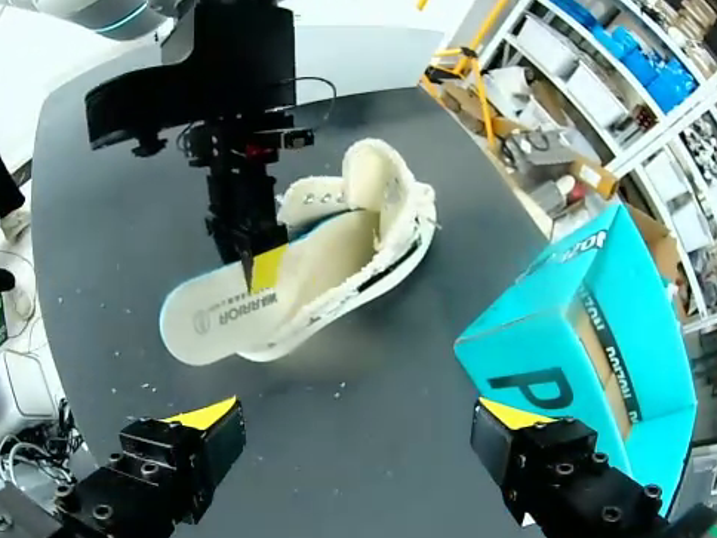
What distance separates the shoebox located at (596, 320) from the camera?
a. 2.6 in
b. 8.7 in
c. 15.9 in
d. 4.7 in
c.
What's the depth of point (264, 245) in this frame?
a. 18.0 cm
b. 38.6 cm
a.
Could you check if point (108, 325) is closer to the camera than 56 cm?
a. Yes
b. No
a.
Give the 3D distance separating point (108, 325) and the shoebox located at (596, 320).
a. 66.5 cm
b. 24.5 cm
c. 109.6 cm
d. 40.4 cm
a.
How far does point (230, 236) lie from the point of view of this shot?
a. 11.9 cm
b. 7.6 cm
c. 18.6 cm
c.
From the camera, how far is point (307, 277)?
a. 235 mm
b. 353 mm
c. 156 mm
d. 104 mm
a.
